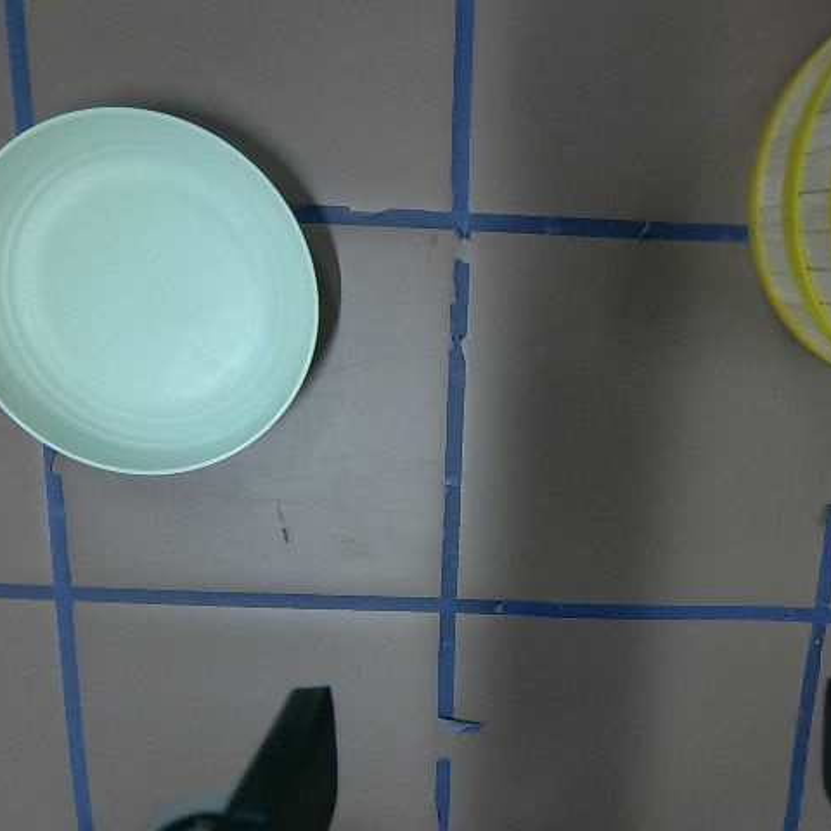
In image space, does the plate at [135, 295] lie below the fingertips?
no

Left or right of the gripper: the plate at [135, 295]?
left

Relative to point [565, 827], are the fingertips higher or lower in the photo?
higher

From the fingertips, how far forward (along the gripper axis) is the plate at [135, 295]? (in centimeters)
31.1cm

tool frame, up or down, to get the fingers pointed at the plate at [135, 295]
up

